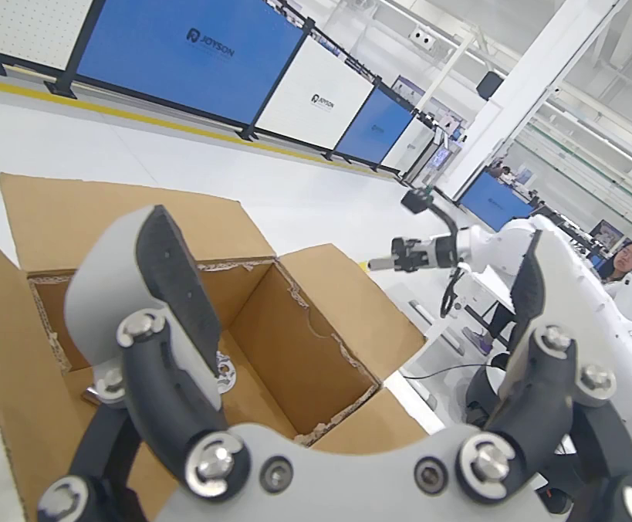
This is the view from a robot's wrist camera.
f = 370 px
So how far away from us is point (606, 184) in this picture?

819.4 centimeters or so.

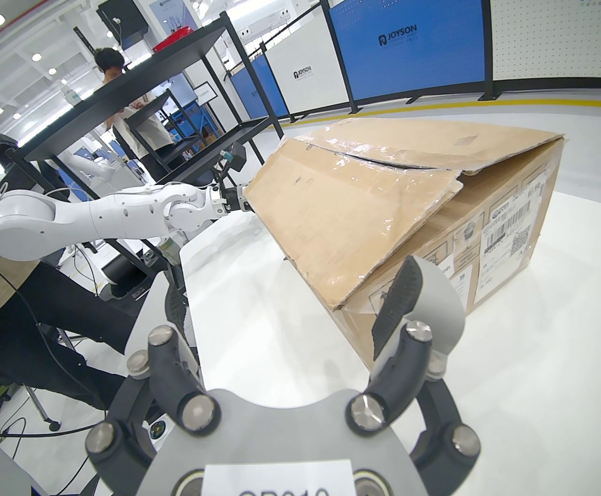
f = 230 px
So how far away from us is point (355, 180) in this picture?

21.6 centimeters or so.

